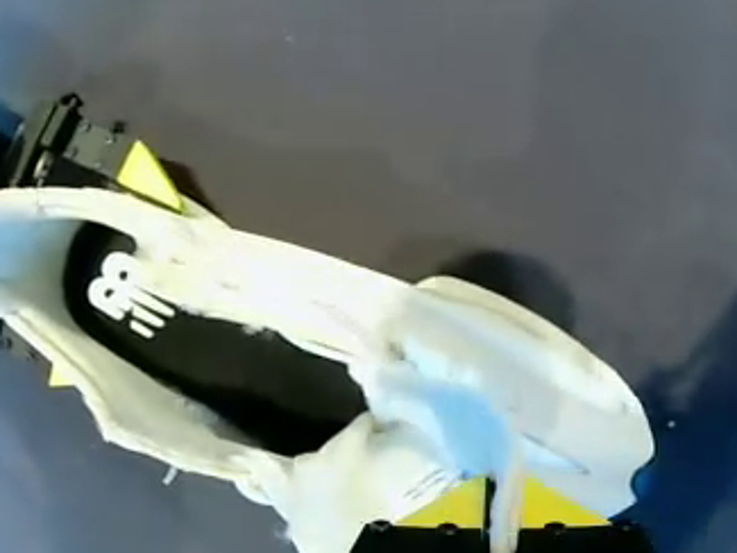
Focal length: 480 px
The shoe at x=266, y=345 sits 22.0cm from the camera.
The point at x=275, y=1 lies at a distance from the point at x=359, y=118 of about 9.8cm.
The distance from the point at x=583, y=465 to the point at x=178, y=3 is 32.9cm.
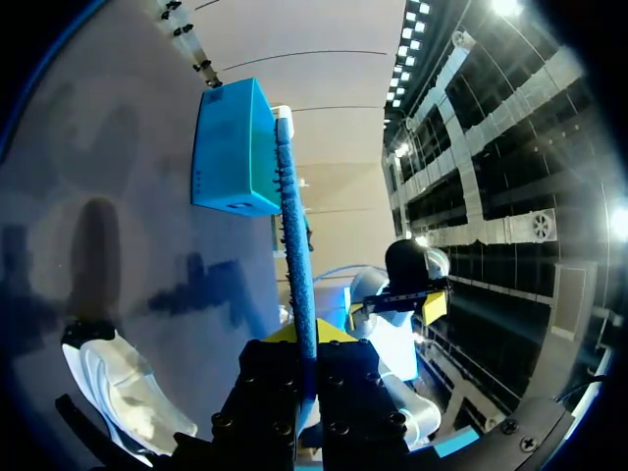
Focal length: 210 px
The point at x=333, y=254 sits 243.5cm from the camera.
The point at x=251, y=269 lies at a distance from the point at x=333, y=254 of about 177.3cm.
The distance from the point at x=393, y=151 to the point at x=423, y=382 is 763.7cm.
